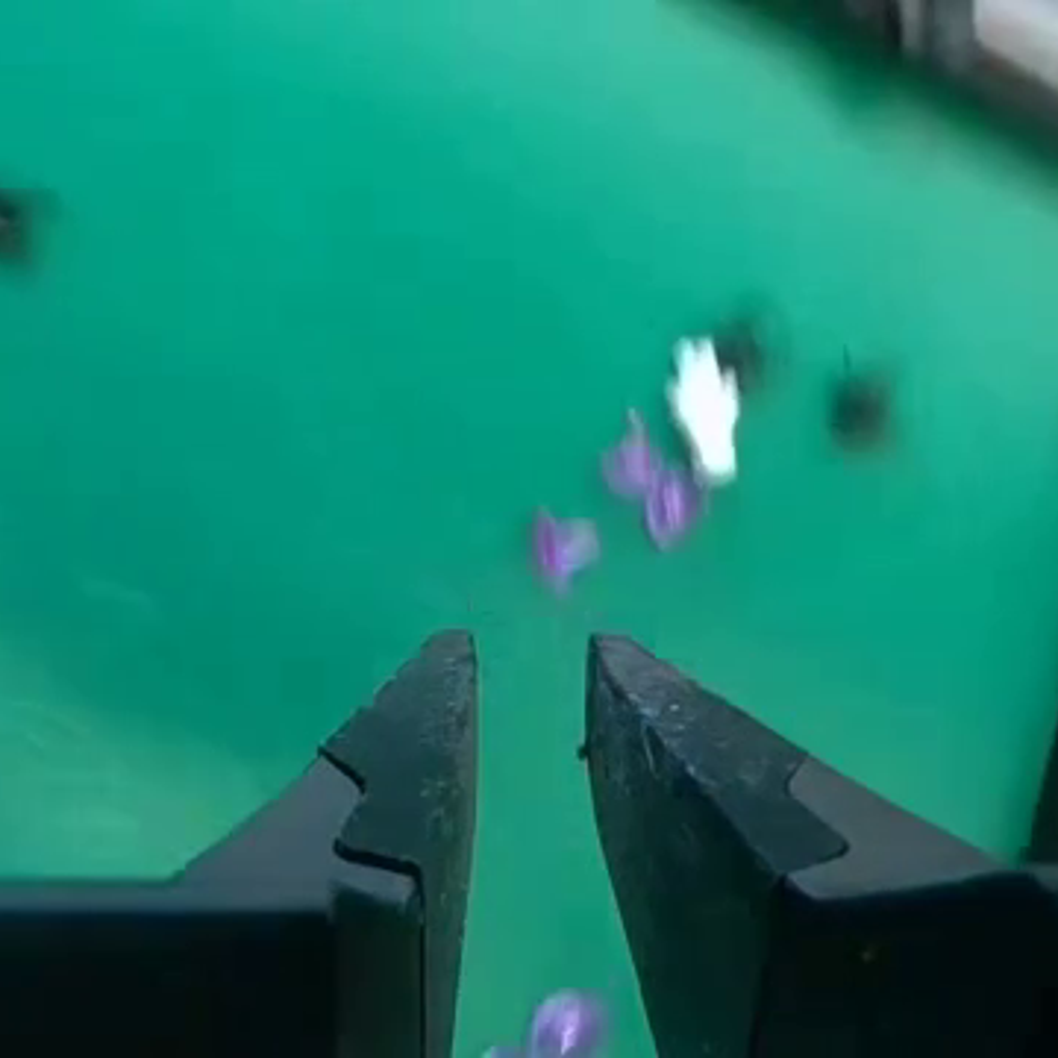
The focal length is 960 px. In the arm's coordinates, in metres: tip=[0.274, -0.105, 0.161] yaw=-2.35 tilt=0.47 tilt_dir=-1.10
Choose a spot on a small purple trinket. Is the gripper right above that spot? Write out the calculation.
Small purple trinket: pixel (562, 539)
Where the gripper would land: (406, 643)
Error right in the image ~ 0.047 m
Error up in the image ~ 0.031 m
Image right, in the arm's axes = (cos(yaw), sin(yaw)) = (cos(-2.35), sin(-2.35)) = (-0.703, -0.711)
Image up, in the arm's axes = (-sin(yaw), cos(yaw)) = (0.711, -0.703)
Move = error right * image right + error up * image up = 0.047 * (-0.703, -0.711) + 0.031 * (0.711, -0.703) = (-0.011, -0.055) m
New position = tip + move = (0.274, -0.105) + (-0.011, -0.055) = (0.263, -0.160) m
Length of the move = sqrt((-0.011)**2 + (-0.055)**2) = 0.056 m
Lined up (within 0.02 m)? 0.056 >= 0.02, so no
